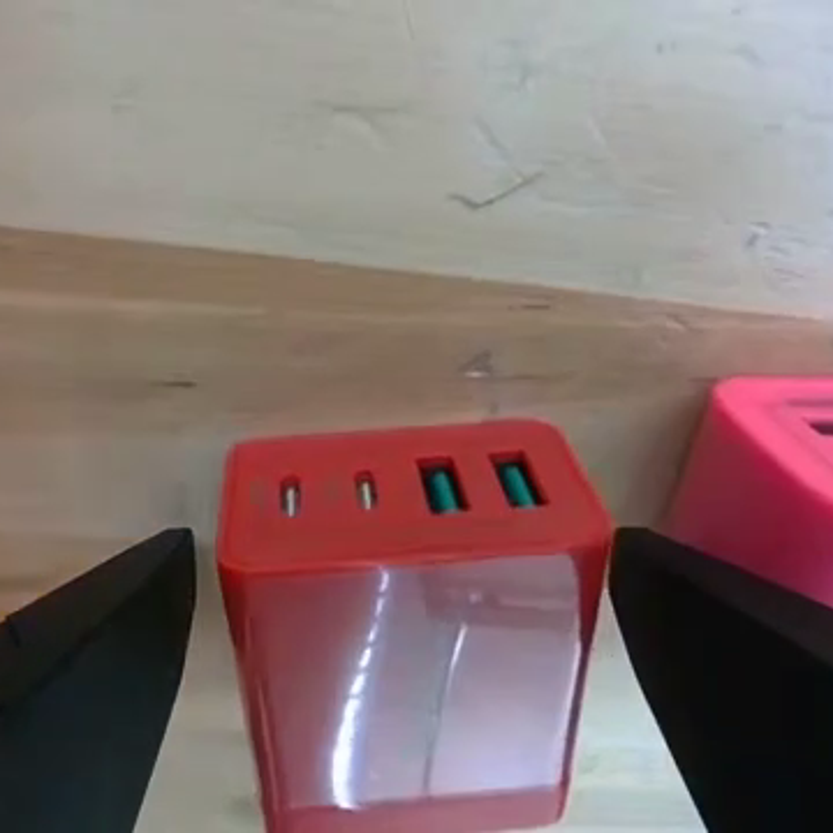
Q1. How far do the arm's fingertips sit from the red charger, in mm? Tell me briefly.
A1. Around 28 millimetres, I'd say.

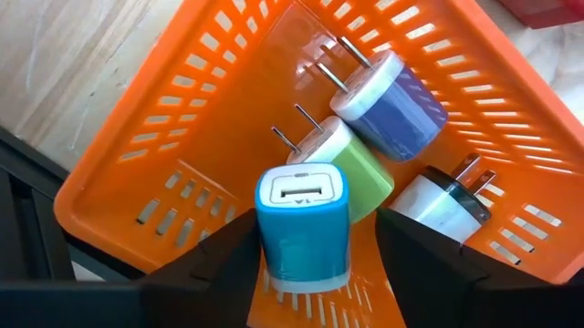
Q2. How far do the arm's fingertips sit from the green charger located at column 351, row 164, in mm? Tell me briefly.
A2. Around 23 millimetres, I'd say.

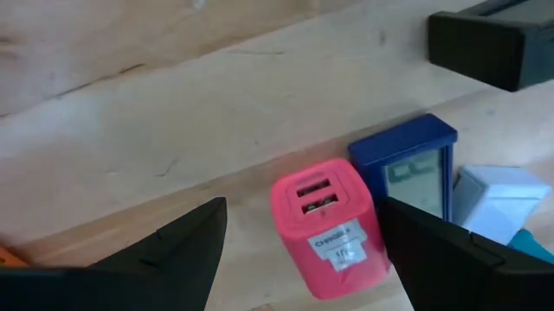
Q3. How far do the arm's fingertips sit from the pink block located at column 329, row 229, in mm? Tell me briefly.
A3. Around 27 millimetres, I'd say.

